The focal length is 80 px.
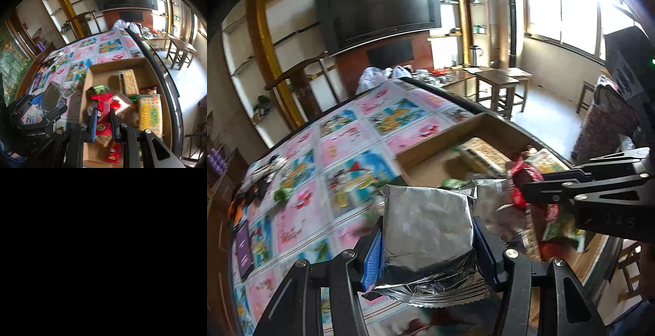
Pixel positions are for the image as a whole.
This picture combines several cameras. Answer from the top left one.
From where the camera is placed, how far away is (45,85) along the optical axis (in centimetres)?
37.8

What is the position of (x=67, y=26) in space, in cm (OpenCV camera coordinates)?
(-67.0, -119.6, 105.9)

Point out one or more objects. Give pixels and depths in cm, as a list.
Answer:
- cardboard box (86, 90): 23.4 cm

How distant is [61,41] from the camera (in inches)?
54.57

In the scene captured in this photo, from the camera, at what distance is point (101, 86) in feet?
0.727

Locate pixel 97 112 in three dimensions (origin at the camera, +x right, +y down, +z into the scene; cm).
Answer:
(-0.7, 3.4, 11.3)

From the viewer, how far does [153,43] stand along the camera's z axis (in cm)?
113.4

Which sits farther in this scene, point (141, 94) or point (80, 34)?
point (80, 34)

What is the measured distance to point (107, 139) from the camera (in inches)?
5.92

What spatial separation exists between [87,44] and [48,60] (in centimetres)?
34.1

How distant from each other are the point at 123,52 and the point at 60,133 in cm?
36.0

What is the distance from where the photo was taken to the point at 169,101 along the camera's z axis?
165 mm

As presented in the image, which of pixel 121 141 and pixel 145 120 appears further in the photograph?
pixel 145 120

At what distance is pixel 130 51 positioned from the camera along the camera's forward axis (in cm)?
31.2

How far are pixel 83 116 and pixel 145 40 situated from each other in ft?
5.140

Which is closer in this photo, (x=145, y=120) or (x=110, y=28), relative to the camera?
(x=145, y=120)

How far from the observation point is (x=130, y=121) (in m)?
0.172

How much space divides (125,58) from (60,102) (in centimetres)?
28.7
